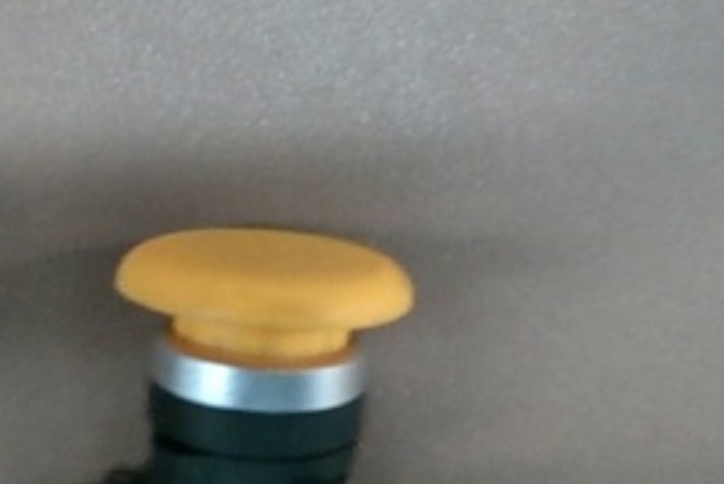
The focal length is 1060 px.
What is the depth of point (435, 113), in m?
0.162
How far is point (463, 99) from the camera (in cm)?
16.2
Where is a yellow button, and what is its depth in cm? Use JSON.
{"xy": [244, 293], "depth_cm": 14.0}
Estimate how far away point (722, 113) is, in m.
0.164
